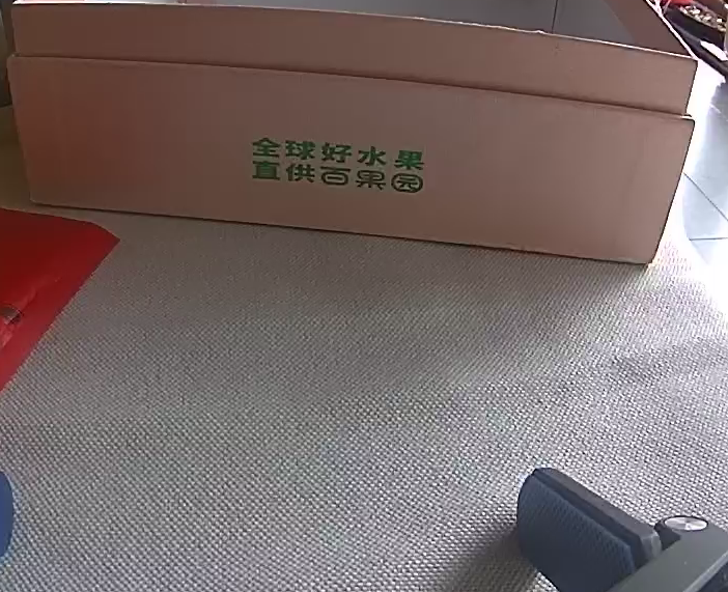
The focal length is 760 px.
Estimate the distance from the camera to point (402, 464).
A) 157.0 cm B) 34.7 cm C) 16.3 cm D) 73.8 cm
C)
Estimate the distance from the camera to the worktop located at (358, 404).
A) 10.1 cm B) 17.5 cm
B)
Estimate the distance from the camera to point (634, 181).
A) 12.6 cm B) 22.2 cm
B)
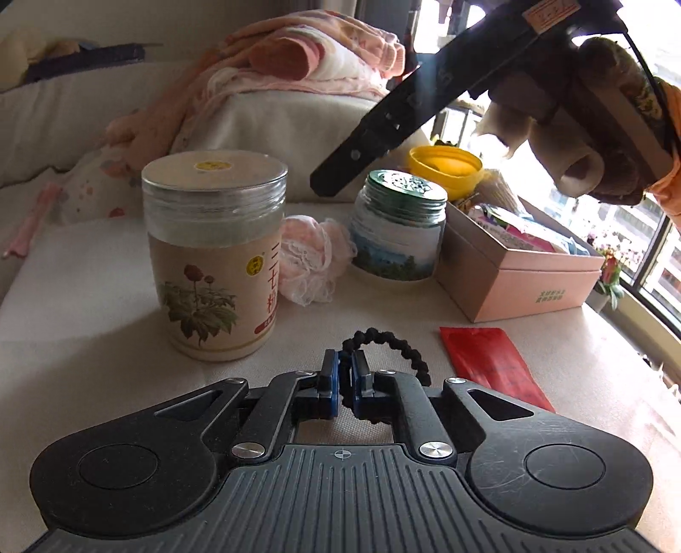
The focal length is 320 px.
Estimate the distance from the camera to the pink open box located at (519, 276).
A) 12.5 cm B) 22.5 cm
B)
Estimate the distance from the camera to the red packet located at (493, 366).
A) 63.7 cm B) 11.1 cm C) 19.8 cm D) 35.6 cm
C)
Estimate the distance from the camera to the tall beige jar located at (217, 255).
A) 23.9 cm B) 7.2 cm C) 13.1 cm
C)
